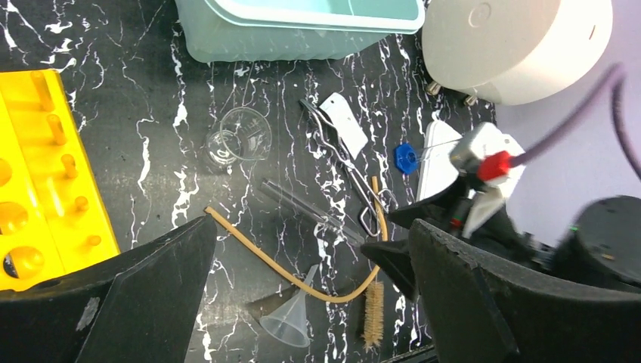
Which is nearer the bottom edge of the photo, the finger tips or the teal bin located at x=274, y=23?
the finger tips

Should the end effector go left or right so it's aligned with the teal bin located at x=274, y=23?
left

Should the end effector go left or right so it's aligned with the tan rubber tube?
right

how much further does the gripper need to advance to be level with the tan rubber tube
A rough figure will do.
8 cm

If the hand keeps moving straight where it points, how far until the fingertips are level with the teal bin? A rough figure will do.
21 cm

